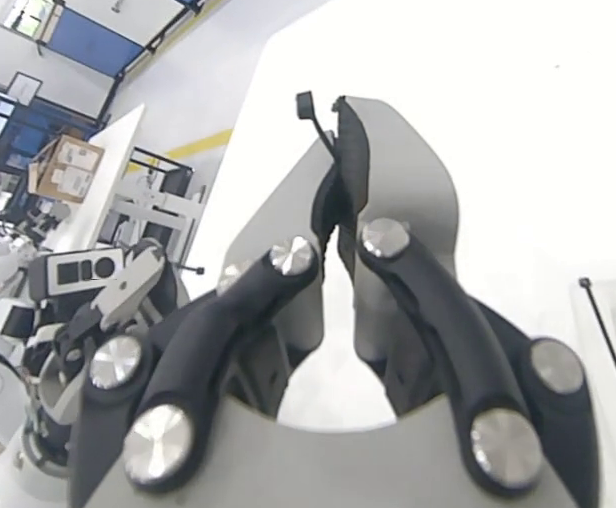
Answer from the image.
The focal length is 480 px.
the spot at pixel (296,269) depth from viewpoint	8.2 cm
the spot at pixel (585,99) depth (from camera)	27.5 cm
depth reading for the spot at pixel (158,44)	421.4 cm
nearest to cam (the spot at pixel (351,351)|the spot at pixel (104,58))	the spot at pixel (351,351)
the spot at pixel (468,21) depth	36.8 cm
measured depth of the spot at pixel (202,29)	323.2 cm
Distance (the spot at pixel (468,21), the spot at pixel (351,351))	31.3 cm
